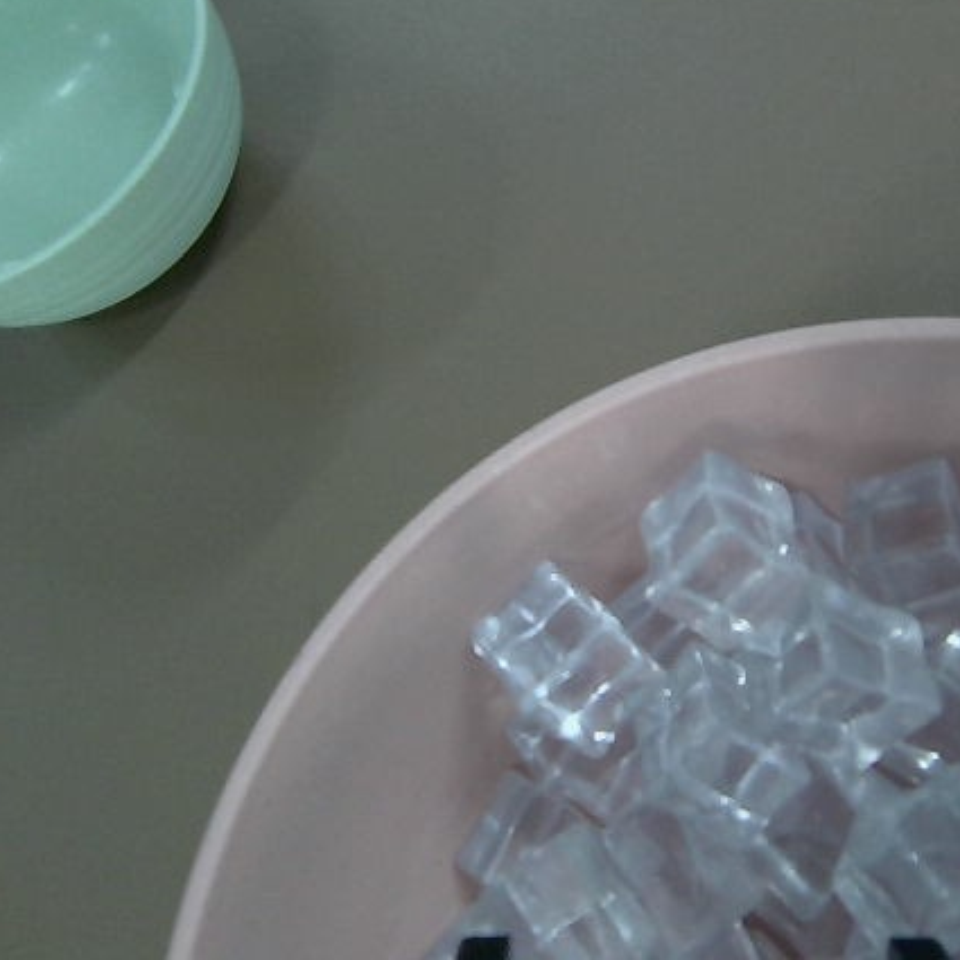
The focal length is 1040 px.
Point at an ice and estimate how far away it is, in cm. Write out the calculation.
Pixel: (918, 543)
Edges: (894, 472), (947, 631)
Size in the image = √((947 − 894)² + (631 − 472)²) = 168 px
True size ≈ 2.7 cm
Depth = focal length × true size / size in the image = 1040 × 2.7 / 168 = 16.7 cm
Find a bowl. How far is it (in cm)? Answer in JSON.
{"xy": [59, 80], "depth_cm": 35.2}
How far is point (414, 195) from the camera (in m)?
0.318
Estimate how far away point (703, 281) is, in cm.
28.2
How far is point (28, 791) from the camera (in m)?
0.274
